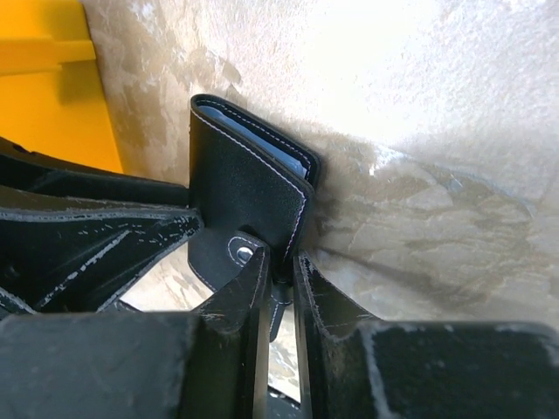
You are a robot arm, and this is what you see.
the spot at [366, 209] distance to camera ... 13.5 centimeters.
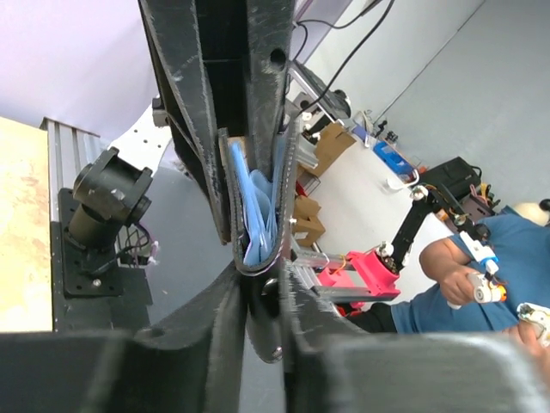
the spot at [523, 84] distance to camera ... 247.0 centimeters.
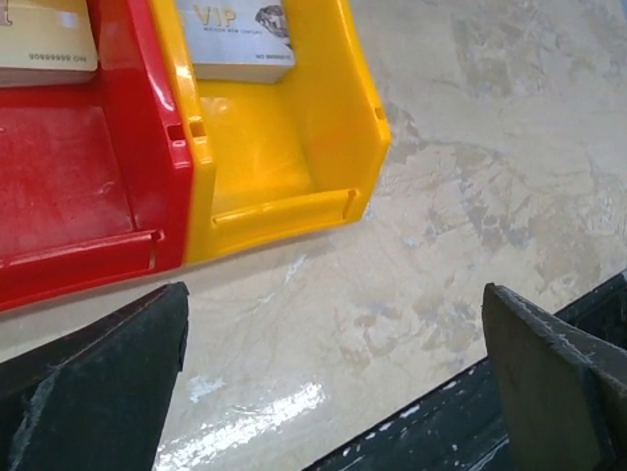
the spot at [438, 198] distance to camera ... 42.1 centimeters.
